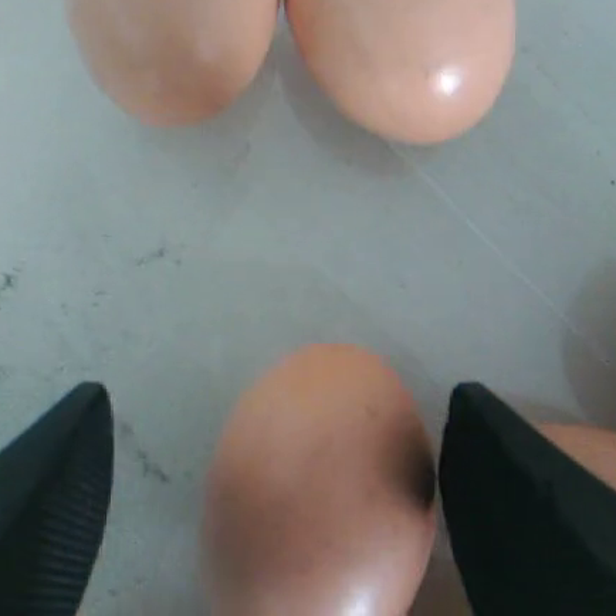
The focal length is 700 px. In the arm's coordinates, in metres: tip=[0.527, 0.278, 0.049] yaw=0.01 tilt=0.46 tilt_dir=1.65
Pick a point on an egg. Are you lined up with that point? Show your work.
Egg: pixel (324, 476)
Going straight down, the gripper lands at: (282, 430)
Gap right in the image ≈ 0.007 m
Gap up in the image ≈ -0.005 m
Image right, in the arm's axes = (cos(yaw), sin(yaw)) = (cos(0.01), sin(0.01)) = (1.000, 0.010)
Image up, in the arm's axes = (-sin(yaw), cos(yaw)) = (-0.010, 1.000)
Move = gap right * image right + gap up * image up = 0.007 * (1.000, 0.010) + (-0.005) * (-0.010, 1.000) = (0.007, -0.005) m
New position = tip + move = (0.527, 0.278) + (0.007, -0.005) = (0.534, 0.273) m
Distance to move = sqrt(0.007^2 + (-0.005)^2) = 0.009 m
Lined up (within 0.02 m)? 0.009 < 0.02, so yes
